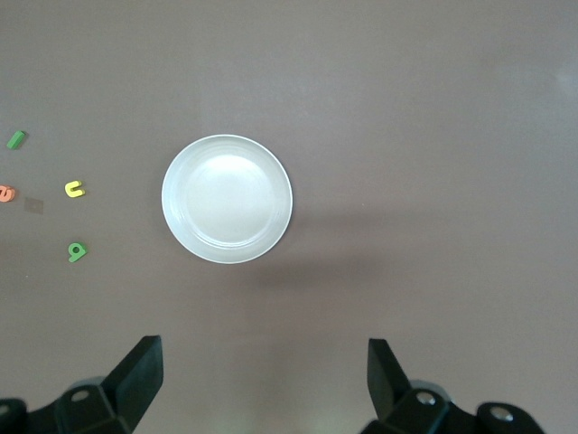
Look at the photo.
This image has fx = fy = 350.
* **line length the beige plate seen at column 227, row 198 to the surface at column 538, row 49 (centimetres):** 52
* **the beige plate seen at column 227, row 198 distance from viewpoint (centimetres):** 55
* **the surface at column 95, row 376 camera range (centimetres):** 61
